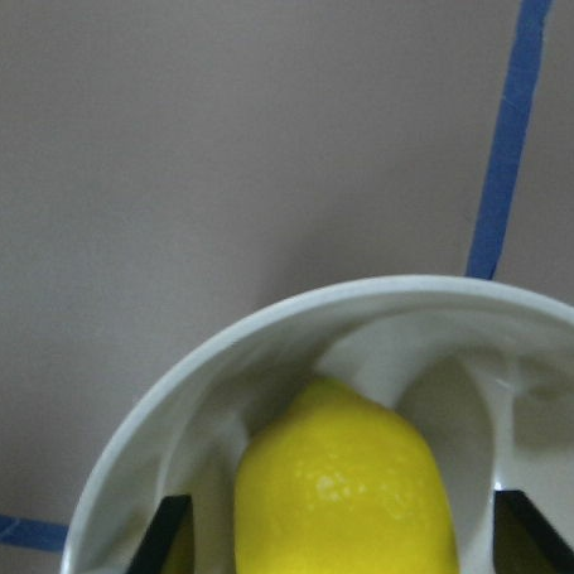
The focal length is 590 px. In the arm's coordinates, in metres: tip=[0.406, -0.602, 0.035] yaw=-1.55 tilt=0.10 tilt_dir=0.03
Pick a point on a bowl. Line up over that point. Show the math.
Bowl: at (527, 396)
Spot straight below the gripper: (340, 515)
Error right in the image ~ 0.063 m
Error up in the image ~ 0.027 m
Image right, in the arm's axes = (cos(yaw), sin(yaw)) = (cos(-1.55), sin(-1.55)) = (0.021, -1.000)
Image up, in the arm's axes = (-sin(yaw), cos(yaw)) = (1.000, 0.021)
Move = error right * image right + error up * image up = 0.063 * (0.021, -1.000) + 0.027 * (1.000, 0.021) = (0.028, -0.062) m
New position = tip + move = (0.406, -0.602) + (0.028, -0.062) = (0.434, -0.664) m
Distance to move = sqrt(0.028**2 + (-0.062)**2) = 0.068 m
Lined up to begin with (within 0.02 m)? 0.068 >= 0.02, so no
